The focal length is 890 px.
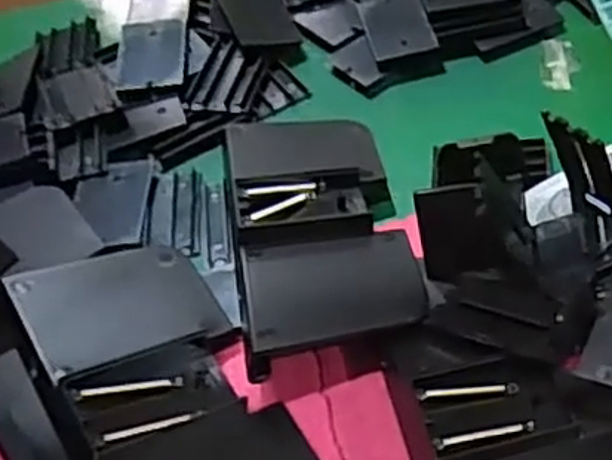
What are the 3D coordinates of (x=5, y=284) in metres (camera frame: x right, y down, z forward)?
(-0.115, 0.022, 0.393)

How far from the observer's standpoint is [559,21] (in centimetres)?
49.7

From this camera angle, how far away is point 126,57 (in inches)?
20.90

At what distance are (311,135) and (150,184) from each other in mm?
82

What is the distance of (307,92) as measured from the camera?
501 millimetres

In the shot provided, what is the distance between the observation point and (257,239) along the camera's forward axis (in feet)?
1.282

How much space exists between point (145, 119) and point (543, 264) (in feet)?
0.776

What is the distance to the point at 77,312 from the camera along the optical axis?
1.271 ft

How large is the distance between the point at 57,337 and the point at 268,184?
0.352ft

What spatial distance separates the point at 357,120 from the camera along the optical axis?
47.7 centimetres

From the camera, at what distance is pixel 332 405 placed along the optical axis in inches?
14.18

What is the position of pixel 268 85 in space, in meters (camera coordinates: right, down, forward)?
(-0.016, -0.078, 0.504)

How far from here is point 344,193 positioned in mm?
413

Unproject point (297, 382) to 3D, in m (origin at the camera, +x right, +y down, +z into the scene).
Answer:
(-0.002, 0.062, 0.370)

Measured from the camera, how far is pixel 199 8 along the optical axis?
555 millimetres
